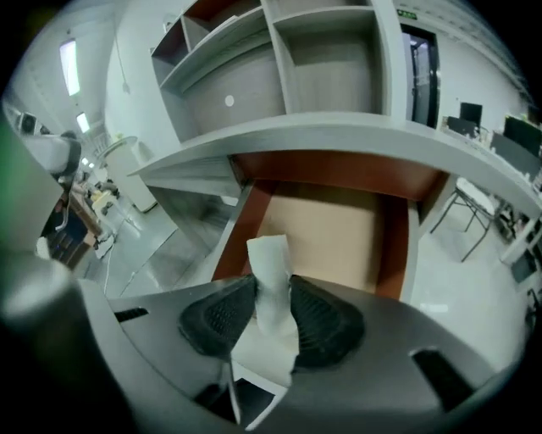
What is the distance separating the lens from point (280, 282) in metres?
0.100

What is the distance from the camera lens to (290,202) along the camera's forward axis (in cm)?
20.3

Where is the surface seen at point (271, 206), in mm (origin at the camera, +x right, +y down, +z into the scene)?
(-1, -14, 214)

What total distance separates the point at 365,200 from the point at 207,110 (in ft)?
2.465

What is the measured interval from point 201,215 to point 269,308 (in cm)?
79.4

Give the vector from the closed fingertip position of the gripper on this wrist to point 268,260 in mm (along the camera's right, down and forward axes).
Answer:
(4, -15, -5)

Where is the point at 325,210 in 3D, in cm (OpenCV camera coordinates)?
(7.7, -0.6, 17.6)

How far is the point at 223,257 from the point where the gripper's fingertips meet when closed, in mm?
69

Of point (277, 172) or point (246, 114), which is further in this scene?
point (246, 114)

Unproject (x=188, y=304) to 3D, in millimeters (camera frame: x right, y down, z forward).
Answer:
(-40, 43, 47)

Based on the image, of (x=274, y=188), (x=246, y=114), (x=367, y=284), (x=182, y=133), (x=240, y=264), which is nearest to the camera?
(x=367, y=284)

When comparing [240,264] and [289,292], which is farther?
[240,264]

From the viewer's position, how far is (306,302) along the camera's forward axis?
7.5 centimetres

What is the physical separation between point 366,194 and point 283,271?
0.526 ft

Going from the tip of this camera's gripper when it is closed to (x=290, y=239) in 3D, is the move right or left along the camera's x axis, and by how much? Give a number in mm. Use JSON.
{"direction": "right", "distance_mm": 34}

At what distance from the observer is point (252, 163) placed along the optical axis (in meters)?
0.149

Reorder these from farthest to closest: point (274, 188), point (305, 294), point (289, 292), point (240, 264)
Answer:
1. point (274, 188)
2. point (240, 264)
3. point (289, 292)
4. point (305, 294)

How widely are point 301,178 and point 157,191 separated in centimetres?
70.6

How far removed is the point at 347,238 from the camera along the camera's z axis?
151mm

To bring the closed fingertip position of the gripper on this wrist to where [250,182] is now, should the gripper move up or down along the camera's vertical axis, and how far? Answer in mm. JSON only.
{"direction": "up", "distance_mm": 99}

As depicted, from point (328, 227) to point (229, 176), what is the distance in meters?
0.154

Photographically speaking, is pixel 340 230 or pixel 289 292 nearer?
pixel 289 292

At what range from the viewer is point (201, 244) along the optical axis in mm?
816

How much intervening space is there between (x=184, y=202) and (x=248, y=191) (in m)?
0.663

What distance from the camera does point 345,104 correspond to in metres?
0.287

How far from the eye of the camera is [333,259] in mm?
149

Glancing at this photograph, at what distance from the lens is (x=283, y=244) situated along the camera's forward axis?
105 millimetres
